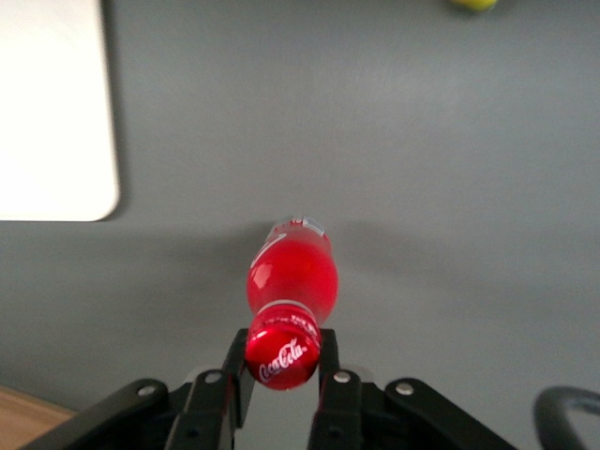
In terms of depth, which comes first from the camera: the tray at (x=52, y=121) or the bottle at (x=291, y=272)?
bottle
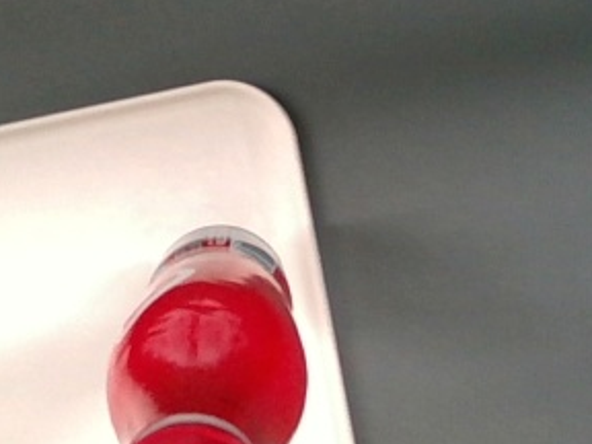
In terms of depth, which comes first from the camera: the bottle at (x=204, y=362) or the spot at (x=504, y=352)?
bottle at (x=204, y=362)
